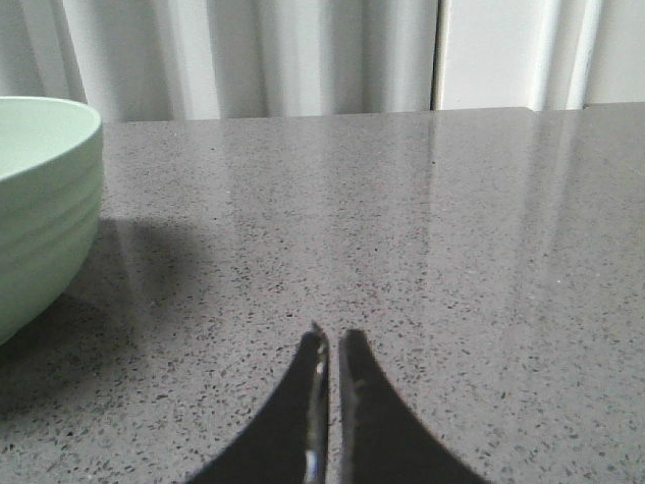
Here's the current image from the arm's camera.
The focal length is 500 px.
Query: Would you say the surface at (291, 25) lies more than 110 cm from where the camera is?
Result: No
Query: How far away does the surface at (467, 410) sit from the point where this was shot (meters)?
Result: Approximately 0.204 m
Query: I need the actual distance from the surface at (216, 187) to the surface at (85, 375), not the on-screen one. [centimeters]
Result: Approximately 22.6 cm
